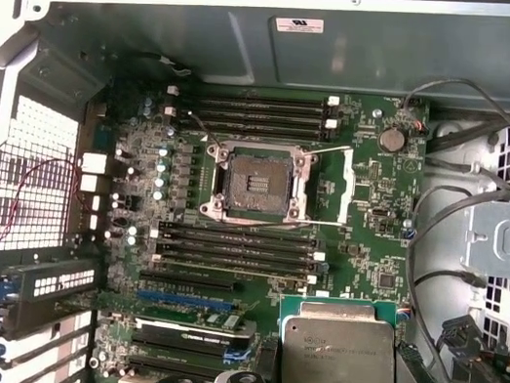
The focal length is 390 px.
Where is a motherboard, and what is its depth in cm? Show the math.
Position in the image: (257, 196)
Edge pixels: (103, 245), (403, 257)
Size in pixels = √((403 − 103)² + (257 − 245)²) = 300 px
Actual size ≈ 28.5 cm
Distance from the camera = focal length × actual size ÷ size in pixels = 390 × 28.5 ÷ 300 = 37.0 cm
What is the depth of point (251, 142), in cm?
36.8
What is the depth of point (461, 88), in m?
0.318
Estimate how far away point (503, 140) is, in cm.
33.8
